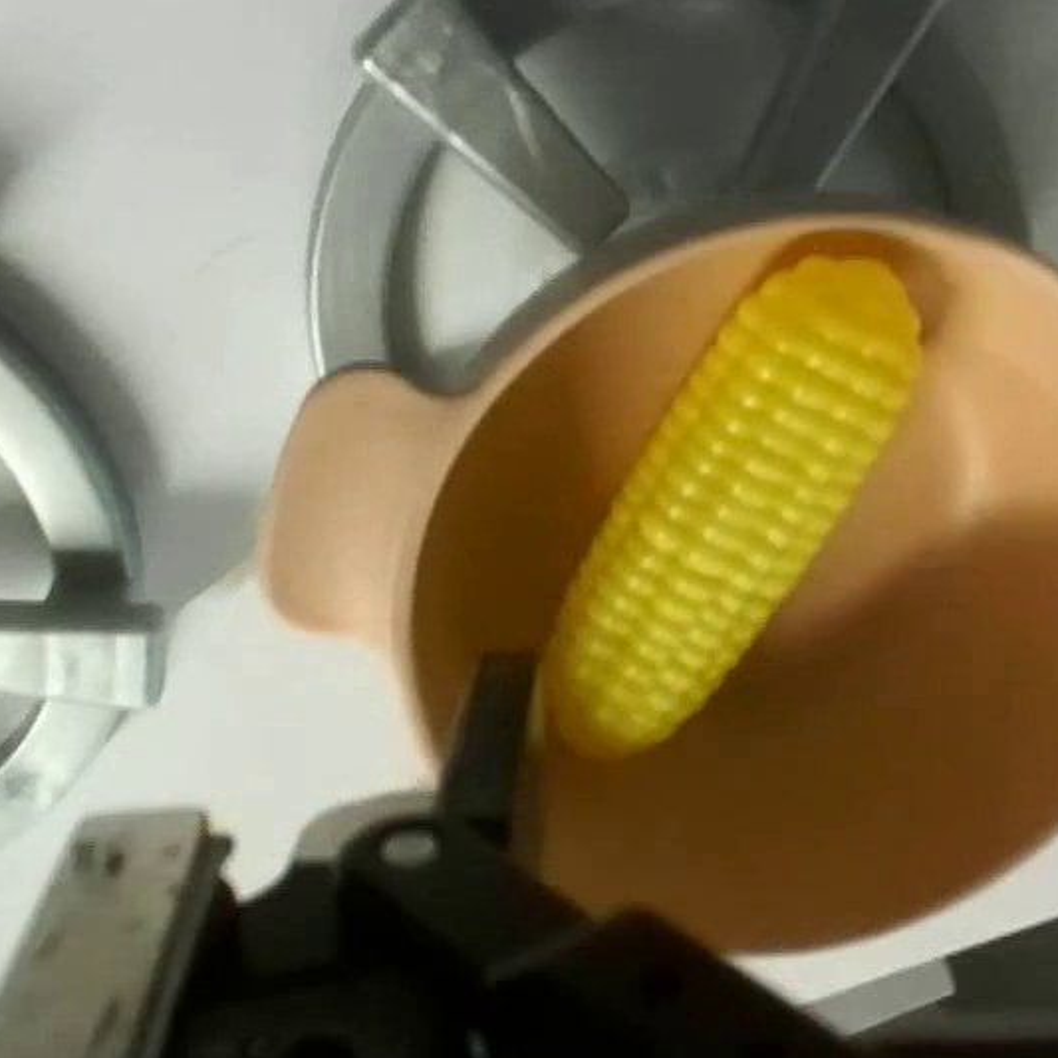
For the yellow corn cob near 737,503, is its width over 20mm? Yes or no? Yes
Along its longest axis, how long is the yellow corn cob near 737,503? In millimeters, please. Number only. 91
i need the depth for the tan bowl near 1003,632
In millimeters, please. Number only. 245
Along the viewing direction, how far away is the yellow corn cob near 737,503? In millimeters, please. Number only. 215
